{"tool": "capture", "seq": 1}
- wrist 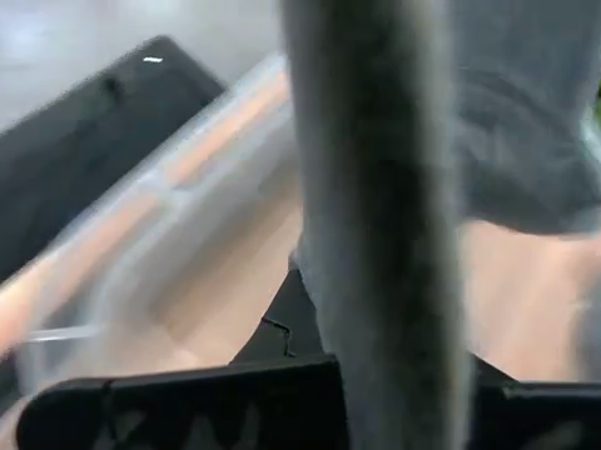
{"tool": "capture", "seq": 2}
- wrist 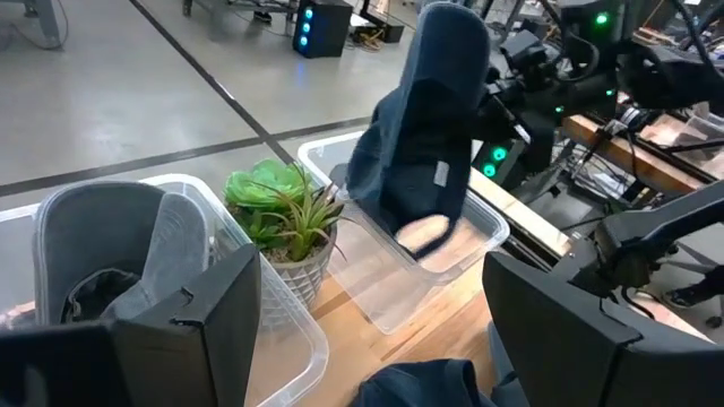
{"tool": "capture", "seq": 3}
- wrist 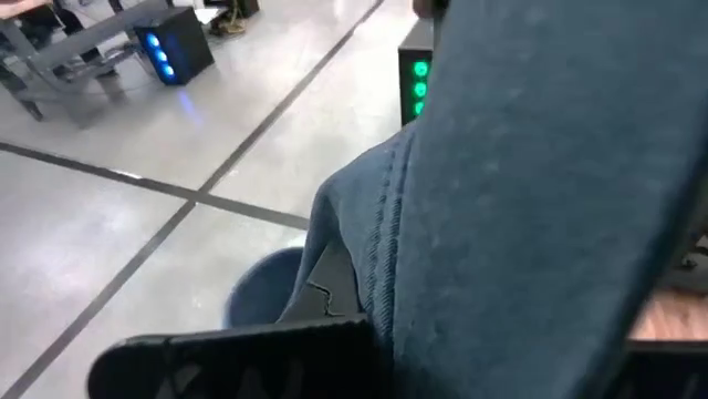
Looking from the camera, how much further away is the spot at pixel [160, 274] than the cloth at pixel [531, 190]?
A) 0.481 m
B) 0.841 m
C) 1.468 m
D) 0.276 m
C
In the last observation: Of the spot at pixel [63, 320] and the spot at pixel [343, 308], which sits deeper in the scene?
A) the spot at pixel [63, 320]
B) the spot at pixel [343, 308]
A
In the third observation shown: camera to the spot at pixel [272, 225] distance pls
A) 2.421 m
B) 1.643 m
B
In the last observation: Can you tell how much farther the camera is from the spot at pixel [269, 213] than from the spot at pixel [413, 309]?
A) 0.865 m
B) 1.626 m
B
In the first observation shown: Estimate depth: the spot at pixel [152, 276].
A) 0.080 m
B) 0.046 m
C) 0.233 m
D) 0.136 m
C
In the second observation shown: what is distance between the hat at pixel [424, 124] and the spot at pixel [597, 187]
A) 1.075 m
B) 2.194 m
B
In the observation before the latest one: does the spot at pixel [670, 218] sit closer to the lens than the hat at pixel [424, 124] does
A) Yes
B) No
B
